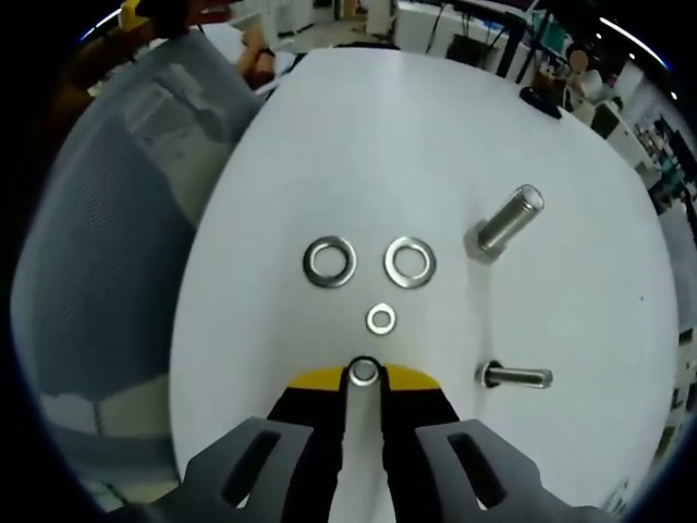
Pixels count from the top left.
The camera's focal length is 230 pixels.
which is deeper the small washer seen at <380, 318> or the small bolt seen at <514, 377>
small washer
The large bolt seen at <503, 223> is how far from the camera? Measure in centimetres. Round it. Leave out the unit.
12
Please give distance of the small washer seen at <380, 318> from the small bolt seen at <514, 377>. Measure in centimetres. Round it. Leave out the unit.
9
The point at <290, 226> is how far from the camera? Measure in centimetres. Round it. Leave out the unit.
16
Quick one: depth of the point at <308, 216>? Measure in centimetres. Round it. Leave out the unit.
16
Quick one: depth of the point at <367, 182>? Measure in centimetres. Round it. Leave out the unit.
17
